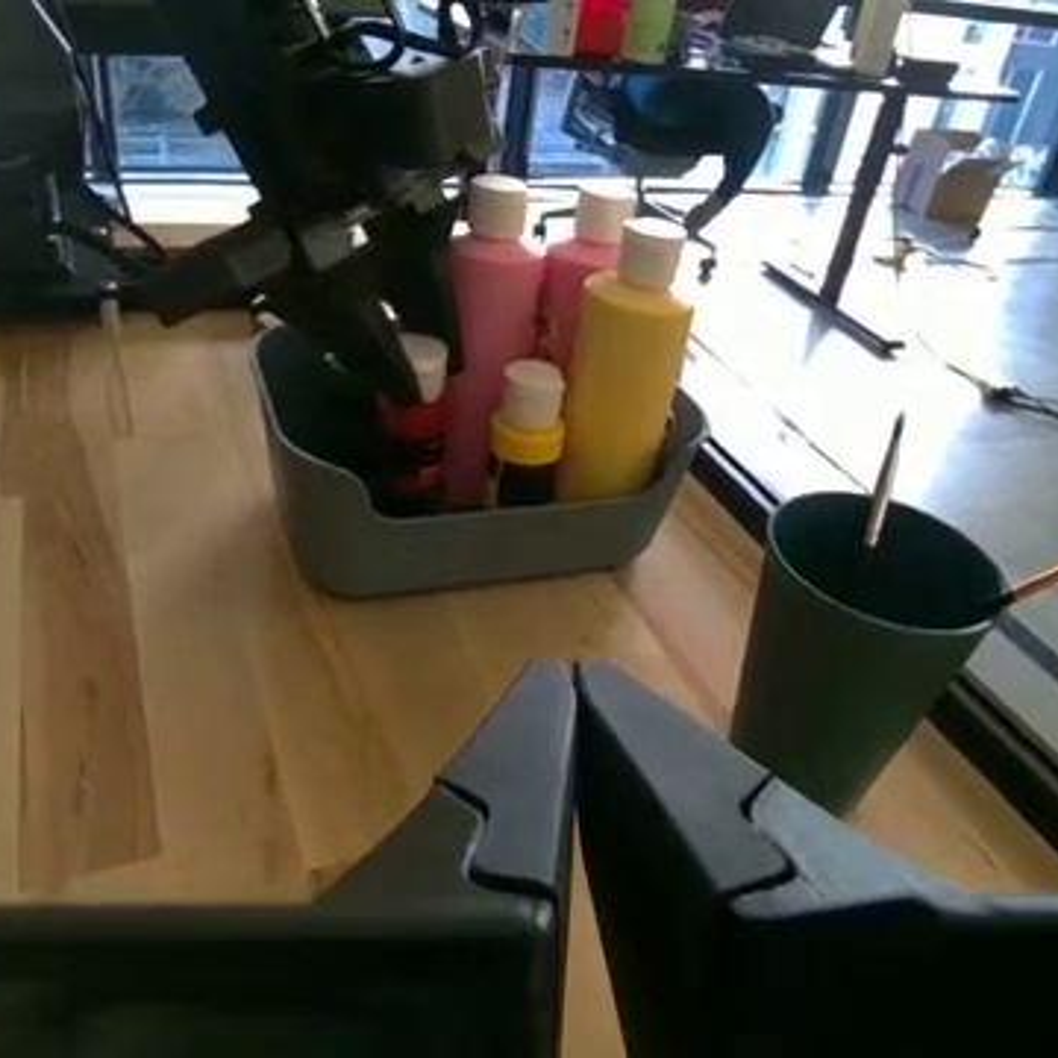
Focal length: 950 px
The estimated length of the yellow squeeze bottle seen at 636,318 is 128 millimeters.
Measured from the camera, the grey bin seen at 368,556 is 416 millimeters away.
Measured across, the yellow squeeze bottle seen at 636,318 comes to 49 millimeters.
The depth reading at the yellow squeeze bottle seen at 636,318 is 406 millimeters.
